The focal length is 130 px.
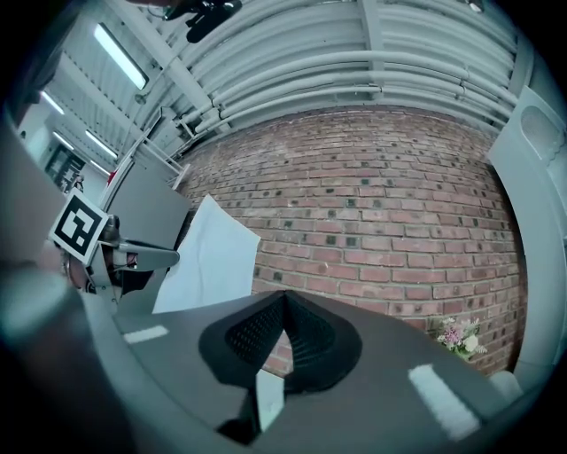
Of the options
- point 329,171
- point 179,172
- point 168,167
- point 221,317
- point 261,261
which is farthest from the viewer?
point 179,172

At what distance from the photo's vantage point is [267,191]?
73.4 centimetres

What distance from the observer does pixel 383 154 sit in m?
0.576

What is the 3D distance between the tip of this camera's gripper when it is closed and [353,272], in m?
0.431

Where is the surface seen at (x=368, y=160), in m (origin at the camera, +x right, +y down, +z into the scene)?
(0.428, -0.334, 0.591)

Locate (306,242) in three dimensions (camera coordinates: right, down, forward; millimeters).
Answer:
(81, 71, 546)

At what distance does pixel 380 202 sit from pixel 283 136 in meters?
0.846

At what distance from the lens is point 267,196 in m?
0.722

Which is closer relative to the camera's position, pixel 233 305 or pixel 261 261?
pixel 233 305

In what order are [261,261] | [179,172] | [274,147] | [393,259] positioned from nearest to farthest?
[393,259], [261,261], [274,147], [179,172]

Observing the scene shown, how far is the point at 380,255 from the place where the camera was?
42.5 cm

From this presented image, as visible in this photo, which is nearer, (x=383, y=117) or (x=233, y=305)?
(x=233, y=305)

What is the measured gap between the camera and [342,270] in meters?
0.454

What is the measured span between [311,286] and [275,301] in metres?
0.429

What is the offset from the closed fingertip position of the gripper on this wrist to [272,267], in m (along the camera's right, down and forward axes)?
(-0.052, 0.125, 0.445)

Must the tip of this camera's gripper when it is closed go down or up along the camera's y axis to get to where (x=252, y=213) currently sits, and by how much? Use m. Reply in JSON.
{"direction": "up", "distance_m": 0.118}

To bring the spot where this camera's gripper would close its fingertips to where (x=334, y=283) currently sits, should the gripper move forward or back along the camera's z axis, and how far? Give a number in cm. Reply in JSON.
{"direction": "forward", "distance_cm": 34.0}

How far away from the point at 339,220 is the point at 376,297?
1.061ft

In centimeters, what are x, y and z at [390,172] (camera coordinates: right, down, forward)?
(50.0, -25.5, 52.6)

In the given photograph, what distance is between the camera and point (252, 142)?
1060mm

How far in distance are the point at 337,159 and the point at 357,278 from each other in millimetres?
600

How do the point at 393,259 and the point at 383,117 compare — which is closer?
the point at 393,259

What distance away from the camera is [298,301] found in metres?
0.088

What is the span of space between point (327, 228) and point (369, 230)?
0.556 ft

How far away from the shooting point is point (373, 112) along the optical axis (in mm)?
741

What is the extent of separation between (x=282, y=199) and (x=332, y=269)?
0.407 metres

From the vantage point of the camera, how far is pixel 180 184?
4.341 ft
